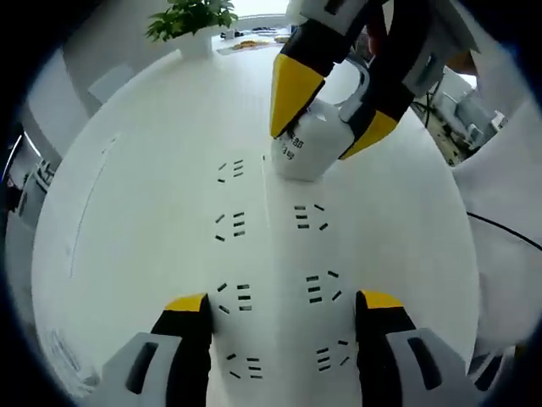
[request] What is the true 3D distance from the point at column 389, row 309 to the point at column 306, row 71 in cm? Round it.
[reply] 12 centimeters
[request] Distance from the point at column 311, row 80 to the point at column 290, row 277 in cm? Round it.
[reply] 10 centimeters
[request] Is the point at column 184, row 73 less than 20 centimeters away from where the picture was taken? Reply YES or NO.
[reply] NO
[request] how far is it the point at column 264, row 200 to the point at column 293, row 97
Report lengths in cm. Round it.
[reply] 6 centimeters
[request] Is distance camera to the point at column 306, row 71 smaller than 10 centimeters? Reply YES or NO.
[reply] YES
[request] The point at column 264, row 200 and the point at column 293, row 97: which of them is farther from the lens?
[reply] The point at column 264, row 200
